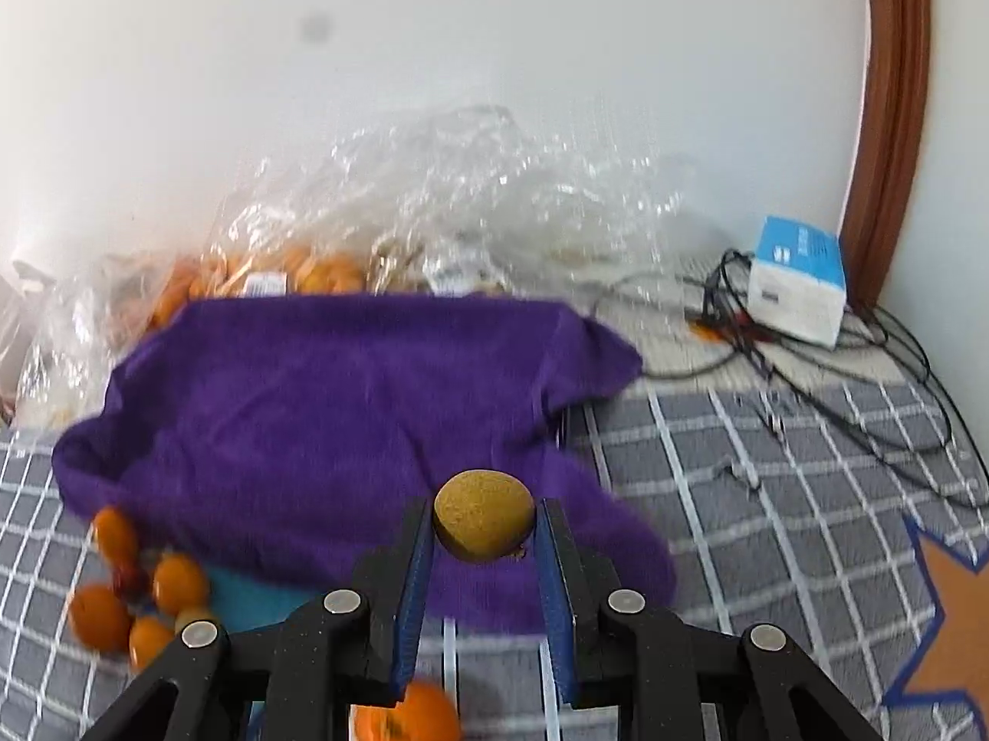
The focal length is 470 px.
Before I do anything, I need to know how wide the small yellow-green fruit is. Roughly is fine. Say it as you would aloud.
Twenty-four millimetres

Tell me how far into the scene the stalk sits, measured from the camera. Roughly is fine. Say it as you would aloud.
One hundred thirty-seven millimetres

Tell me which of the small yellow-green fruit and the blue-white box sits nearer to the lens.
The small yellow-green fruit

